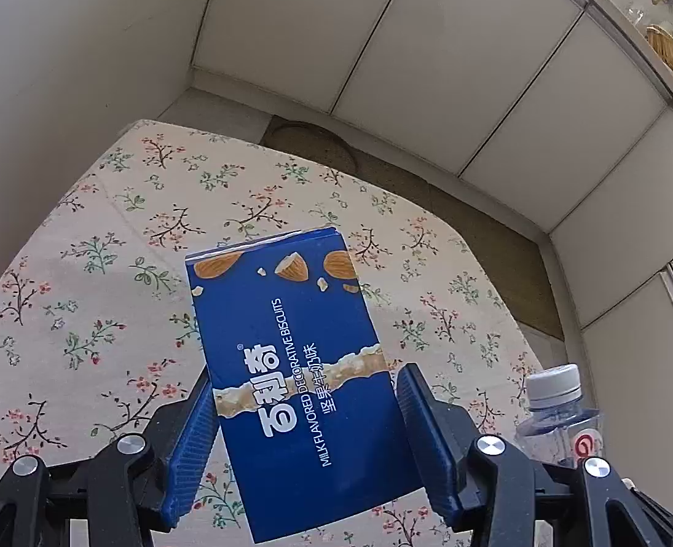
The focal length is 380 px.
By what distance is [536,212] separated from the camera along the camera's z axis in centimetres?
108.2

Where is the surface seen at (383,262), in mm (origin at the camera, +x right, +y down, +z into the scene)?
(51, -12, 405)

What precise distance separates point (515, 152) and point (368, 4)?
556mm

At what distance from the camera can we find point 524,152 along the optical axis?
93.4 cm

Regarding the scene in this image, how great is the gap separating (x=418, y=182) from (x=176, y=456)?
3.547 ft

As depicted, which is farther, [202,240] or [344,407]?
[202,240]

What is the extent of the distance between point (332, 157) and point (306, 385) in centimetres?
91.9

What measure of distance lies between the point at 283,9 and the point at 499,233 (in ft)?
2.92

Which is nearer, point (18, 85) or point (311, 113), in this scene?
point (18, 85)

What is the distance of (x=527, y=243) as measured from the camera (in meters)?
1.17

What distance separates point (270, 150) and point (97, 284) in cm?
25.3

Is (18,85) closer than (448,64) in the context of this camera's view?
Yes

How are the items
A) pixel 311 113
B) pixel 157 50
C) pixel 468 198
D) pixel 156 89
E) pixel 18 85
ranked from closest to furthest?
1. pixel 18 85
2. pixel 157 50
3. pixel 156 89
4. pixel 311 113
5. pixel 468 198

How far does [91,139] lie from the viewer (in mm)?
524

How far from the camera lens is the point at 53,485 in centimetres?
5.7

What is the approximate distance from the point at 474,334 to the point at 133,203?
38.7 centimetres

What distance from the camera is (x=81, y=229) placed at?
0.28m

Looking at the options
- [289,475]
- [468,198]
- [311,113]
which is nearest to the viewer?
[289,475]

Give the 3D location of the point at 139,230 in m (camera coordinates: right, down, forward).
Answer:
(-0.175, -0.039, 0.305)

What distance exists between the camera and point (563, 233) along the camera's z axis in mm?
1070

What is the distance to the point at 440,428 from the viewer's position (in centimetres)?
8.5

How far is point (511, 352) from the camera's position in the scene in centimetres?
42.4

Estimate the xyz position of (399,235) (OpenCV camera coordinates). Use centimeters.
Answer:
(7.4, -4.4, 44.2)
